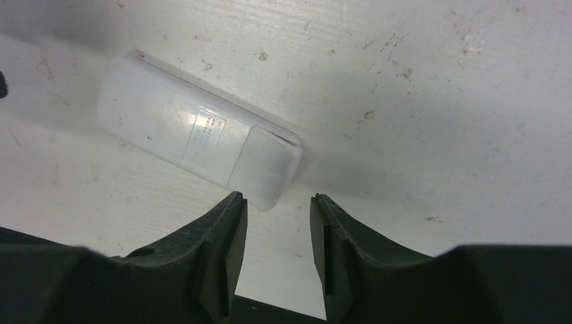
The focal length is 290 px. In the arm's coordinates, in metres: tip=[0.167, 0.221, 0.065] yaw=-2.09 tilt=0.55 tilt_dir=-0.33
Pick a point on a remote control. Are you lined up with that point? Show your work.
Remote control: at (195, 138)
Going straight down, the gripper lands at: (286, 166)
Error right in the picture ≈ -0.058 m
Error up in the picture ≈ 0.017 m
Picture right, in the arm's axes = (cos(yaw), sin(yaw)) = (cos(-2.09), sin(-2.09)) = (-0.496, -0.868)
Picture up, in the arm's axes = (-sin(yaw), cos(yaw)) = (0.868, -0.496)
Move = error right × picture right + error up × picture up = -0.058 × (-0.496, -0.868) + 0.017 × (0.868, -0.496) = (0.044, 0.042) m
Goal = tip + move = (0.167, 0.221) + (0.044, 0.042) = (0.211, 0.263) m
Length of the move = √(0.044² + 0.042²) = 0.061 m
Lined up (within 0.02 m)? 0.061 ≥ 0.02, so no
